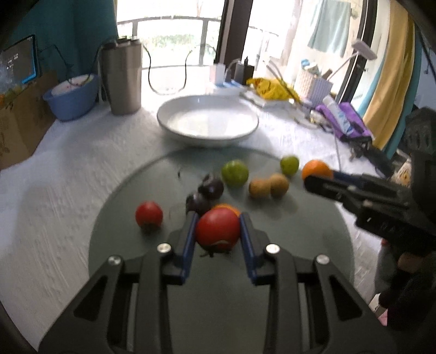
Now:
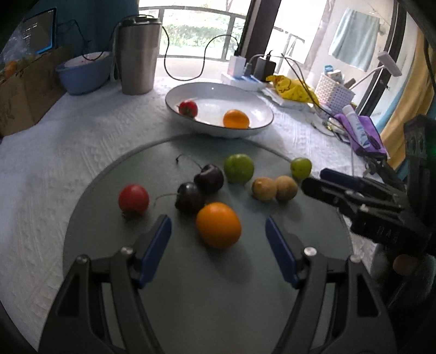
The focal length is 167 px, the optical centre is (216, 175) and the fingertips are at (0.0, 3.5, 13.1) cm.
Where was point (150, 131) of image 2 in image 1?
[148, 149]
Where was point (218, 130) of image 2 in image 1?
[210, 141]
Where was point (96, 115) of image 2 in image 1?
[92, 140]
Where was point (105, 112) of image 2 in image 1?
[100, 136]
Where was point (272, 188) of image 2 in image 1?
[266, 186]
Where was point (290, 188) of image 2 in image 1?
[282, 184]
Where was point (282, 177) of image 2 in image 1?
[274, 175]
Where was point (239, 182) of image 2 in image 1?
[237, 186]
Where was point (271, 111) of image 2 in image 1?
[255, 115]
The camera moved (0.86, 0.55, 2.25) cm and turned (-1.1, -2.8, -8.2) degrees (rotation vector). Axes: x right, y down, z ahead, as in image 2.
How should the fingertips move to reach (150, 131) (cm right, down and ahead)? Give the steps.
Match in image 1: (148, 149)
Lens distortion: too large to triangulate
Estimated depth ≈ 21.6 cm
Right of the camera ≈ -9.2 cm
Down from the camera ≈ -6.2 cm
From the fingertips = (right, down, depth) − fingertips = (-9.2, -6.2, 21.6) − (0.0, 3.5, 13.1) = (-9.2, -9.7, 8.5) cm
Between the fingers? no
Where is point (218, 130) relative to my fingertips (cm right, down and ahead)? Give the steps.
Match in image 1: (210, 141)
Lens distortion: small
Without the rotation = (210, 141) rotated by (1.1, 2.8, 8.2) degrees = (223, 138)
Shift in y = 138 − 130 = 8 px, too small to triangulate
Estimated depth ≈ 19.8 cm
Right of the camera ≈ 0.2 cm
Down from the camera ≈ -5.5 cm
From the fingertips = (right, down, depth) − fingertips = (0.2, -5.5, 19.8) − (0.0, 3.5, 13.1) = (0.2, -9.0, 6.7) cm
Between the fingers? no
